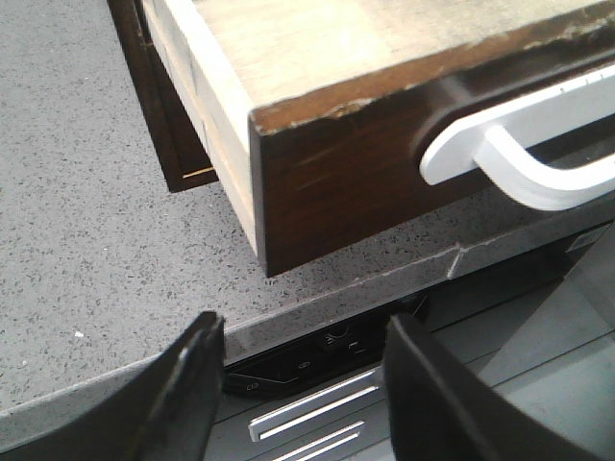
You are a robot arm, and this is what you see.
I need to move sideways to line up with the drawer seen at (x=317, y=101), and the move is 3 millimetres to the right.
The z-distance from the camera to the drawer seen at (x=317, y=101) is 125 millimetres.
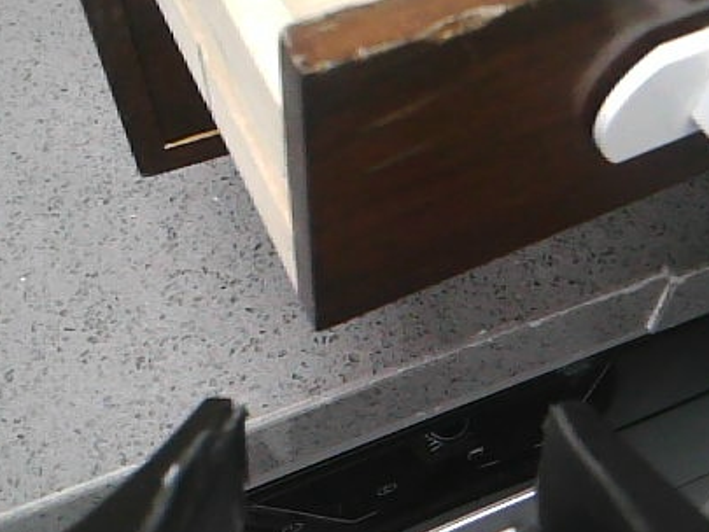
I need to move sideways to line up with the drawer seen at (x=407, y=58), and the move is 2 millimetres to the right.
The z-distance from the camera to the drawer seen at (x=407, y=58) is 126 millimetres.
